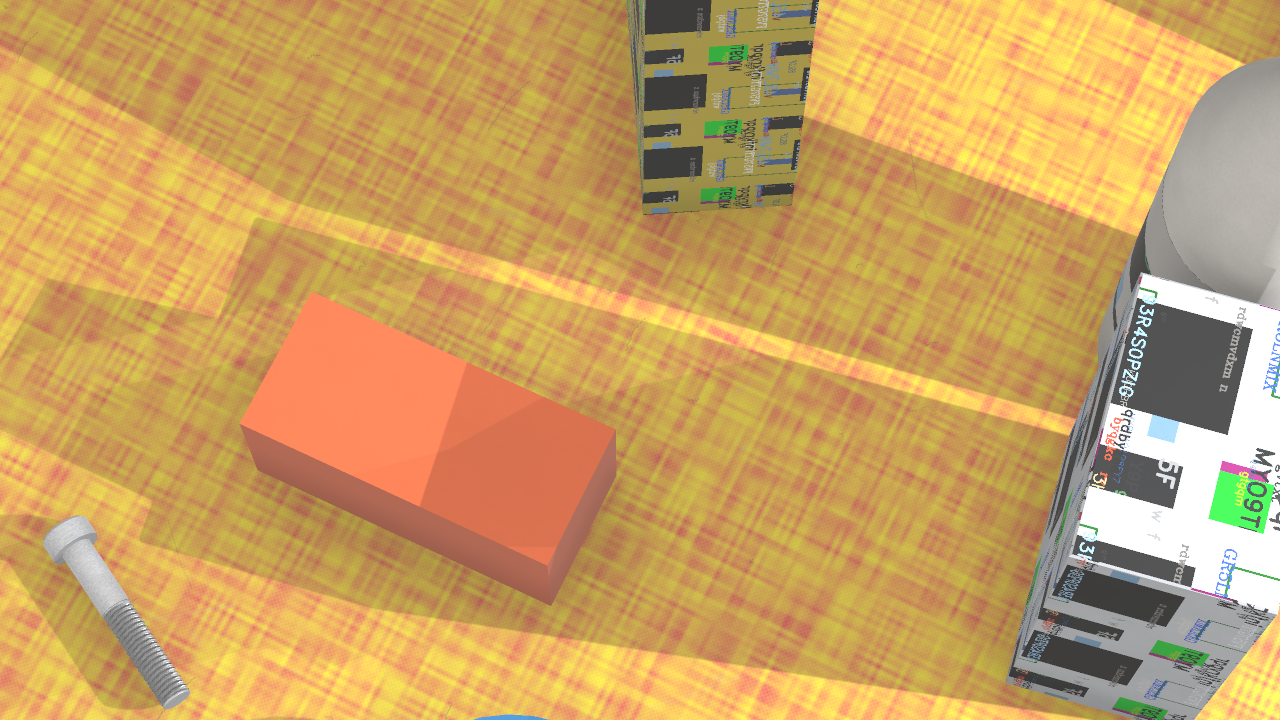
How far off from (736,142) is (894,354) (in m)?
0.108

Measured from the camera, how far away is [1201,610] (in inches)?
38.03

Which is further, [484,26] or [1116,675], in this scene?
[484,26]

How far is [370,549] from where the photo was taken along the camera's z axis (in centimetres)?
113.2

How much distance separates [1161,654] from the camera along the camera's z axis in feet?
3.359

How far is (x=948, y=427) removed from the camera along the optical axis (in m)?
1.148

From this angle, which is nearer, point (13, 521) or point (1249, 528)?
point (1249, 528)

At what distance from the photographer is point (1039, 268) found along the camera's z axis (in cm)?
117.0

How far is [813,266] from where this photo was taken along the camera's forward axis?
1.170 meters

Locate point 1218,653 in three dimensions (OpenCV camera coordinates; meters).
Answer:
(0.191, 0.097, 1.004)

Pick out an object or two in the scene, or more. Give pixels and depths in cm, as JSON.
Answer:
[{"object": "box", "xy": [1162, 512], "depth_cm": 95.8}, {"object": "block", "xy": [431, 447], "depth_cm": 108.6}]

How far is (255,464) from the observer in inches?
44.68

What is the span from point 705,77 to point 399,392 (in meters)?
0.159

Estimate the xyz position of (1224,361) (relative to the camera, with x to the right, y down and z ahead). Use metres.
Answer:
(0.188, 0.000, 0.975)

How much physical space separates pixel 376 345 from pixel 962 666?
0.804 ft

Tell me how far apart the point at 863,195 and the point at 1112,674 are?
0.733 ft

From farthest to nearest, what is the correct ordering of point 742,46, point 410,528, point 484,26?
point 484,26 → point 410,528 → point 742,46

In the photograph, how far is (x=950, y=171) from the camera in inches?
46.58
